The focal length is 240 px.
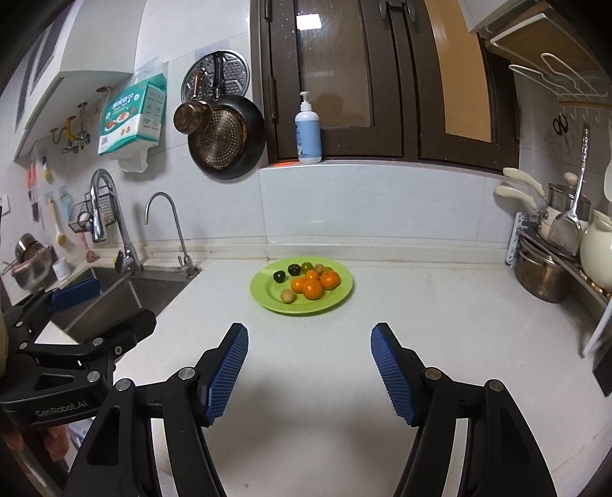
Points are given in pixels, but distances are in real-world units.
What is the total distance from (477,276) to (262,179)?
1.988 feet

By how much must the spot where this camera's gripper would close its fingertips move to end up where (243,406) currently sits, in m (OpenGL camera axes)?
(-0.088, -0.154, -0.131)

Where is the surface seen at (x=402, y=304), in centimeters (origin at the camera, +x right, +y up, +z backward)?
(18.3, -8.3, -43.1)

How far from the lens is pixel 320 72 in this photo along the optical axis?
1.566ft

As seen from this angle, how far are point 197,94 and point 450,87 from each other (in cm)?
66.6

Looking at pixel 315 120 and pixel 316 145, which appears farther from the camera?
pixel 316 145

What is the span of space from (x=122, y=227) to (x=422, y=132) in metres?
0.94

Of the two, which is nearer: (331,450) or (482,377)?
(331,450)

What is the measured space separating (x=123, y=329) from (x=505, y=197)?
0.76 metres

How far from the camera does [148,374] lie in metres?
0.29

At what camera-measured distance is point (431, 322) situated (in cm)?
37.8

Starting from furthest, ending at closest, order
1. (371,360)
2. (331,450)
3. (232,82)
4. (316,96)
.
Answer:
(316,96) > (232,82) > (371,360) > (331,450)

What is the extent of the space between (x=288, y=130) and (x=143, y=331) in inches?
23.25

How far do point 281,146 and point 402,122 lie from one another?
330mm

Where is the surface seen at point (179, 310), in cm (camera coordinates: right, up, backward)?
(-28.5, -10.5, -45.5)

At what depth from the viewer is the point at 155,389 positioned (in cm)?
6.5

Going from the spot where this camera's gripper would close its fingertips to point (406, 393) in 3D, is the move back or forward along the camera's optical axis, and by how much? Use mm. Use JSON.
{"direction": "back", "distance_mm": 58}

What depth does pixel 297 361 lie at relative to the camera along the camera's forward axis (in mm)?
332

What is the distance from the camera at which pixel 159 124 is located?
0.49 meters

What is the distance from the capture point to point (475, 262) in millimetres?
543

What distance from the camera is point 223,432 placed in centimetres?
22.3

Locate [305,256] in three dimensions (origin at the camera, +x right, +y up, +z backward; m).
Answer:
(-0.010, 0.016, -0.627)

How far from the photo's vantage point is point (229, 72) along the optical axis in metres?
0.43

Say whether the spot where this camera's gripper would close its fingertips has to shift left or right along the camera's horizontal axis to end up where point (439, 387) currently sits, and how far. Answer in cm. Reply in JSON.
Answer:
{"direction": "right", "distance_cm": 4.5}

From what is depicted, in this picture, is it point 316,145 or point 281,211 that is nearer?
point 316,145

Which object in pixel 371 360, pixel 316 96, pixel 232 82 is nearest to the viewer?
pixel 371 360

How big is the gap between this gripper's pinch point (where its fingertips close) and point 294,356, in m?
0.24
